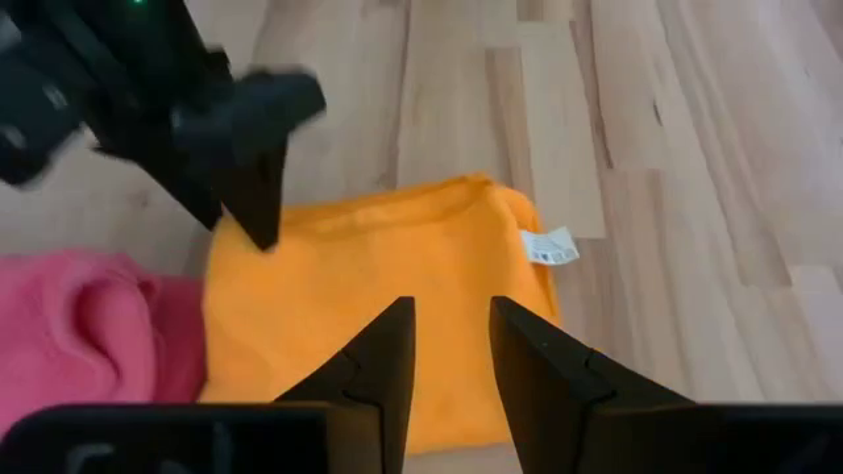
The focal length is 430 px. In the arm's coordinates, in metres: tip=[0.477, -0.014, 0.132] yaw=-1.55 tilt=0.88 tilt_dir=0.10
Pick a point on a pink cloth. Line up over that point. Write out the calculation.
Pink cloth: pixel (103, 335)
Where the gripper would land: (463, 399)
Offset right in the picture ~ -0.182 m
Offset up in the picture ~ 0.026 m
Picture right, in the arm's axes = (cos(yaw), sin(yaw)) = (cos(-1.55), sin(-1.55)) = (0.021, -1.000)
Picture up, in the arm's axes = (-sin(yaw), cos(yaw)) = (1.000, 0.021)
Move = offset right * picture right + offset up * picture up = -0.182 * (0.021, -1.000) + 0.026 * (1.000, 0.021) = (0.022, 0.183) m
Goal = tip + move = (0.477, -0.014) + (0.022, 0.183) = (0.499, 0.169) m
Length of the move = sqrt(0.022**2 + 0.183**2) = 0.184 m
Already lined up (within 0.02 m)? 0.184 >= 0.02, so no
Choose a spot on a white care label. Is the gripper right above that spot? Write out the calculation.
White care label: pixel (551, 248)
Where the gripper would land: (463, 399)
Offset right in the picture ~ 0.058 m
Offset up in the picture ~ 0.088 m
Picture right, in the arm's axes = (cos(yaw), sin(yaw)) = (cos(-1.55), sin(-1.55)) = (0.021, -1.000)
Picture up, in the arm's axes = (-sin(yaw), cos(yaw)) = (1.000, 0.021)
Move = offset right * picture right + offset up * picture up = 0.058 * (0.021, -1.000) + 0.088 * (1.000, 0.021) = (0.089, -0.056) m
Goal = tip + move = (0.477, -0.014) + (0.089, -0.056) = (0.566, -0.070) m
Length of the move = sqrt(0.089**2 + (-0.056)**2) = 0.105 m
Lined up (within 0.02 m)? 0.105 >= 0.02, so no
